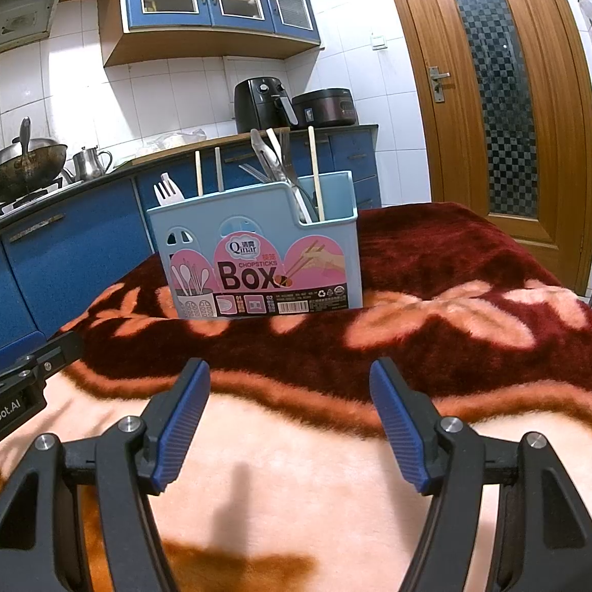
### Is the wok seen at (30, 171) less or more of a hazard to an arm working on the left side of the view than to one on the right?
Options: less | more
more

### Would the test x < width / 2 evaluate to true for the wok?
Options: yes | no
yes

